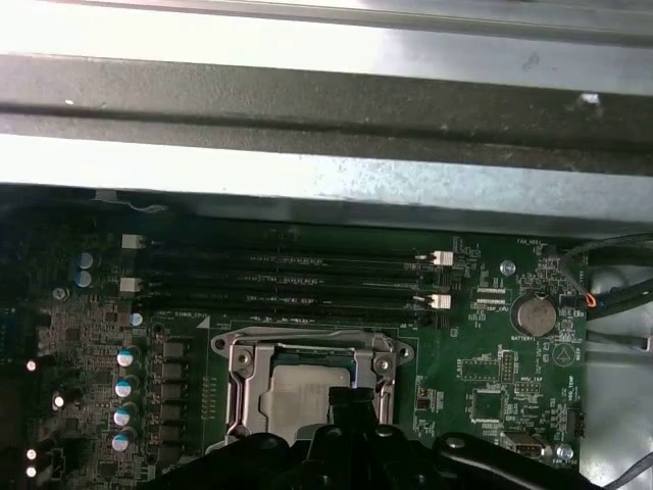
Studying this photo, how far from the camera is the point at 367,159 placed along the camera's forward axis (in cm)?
5.9

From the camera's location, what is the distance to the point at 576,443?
0.210 m

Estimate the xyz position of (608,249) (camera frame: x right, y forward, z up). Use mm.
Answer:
(160, 225, 0)

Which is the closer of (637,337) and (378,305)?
(378,305)

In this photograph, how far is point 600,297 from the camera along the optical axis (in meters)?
0.223

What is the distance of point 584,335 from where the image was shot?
21.2cm

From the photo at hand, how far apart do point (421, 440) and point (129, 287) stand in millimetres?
165

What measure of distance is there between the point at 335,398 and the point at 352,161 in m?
0.104

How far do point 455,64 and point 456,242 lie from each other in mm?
108

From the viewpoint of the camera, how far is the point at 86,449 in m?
0.202

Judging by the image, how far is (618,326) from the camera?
0.227 m

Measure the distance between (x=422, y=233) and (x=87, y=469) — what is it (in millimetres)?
208

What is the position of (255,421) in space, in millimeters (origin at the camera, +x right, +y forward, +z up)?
(-34, 199, -84)

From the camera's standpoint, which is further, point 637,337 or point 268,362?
point 637,337

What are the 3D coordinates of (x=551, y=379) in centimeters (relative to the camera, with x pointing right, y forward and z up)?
(11.9, 21.1, -6.8)

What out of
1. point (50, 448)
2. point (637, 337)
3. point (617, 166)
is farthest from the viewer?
point (637, 337)

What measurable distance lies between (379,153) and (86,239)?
19.3cm

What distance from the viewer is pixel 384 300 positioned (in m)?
0.205

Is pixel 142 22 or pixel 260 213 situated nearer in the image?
pixel 260 213

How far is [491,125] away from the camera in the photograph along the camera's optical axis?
58mm

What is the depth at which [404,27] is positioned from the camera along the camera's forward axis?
23.6 centimetres

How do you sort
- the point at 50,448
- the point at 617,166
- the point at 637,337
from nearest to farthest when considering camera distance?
1. the point at 617,166
2. the point at 50,448
3. the point at 637,337

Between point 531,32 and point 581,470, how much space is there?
253mm
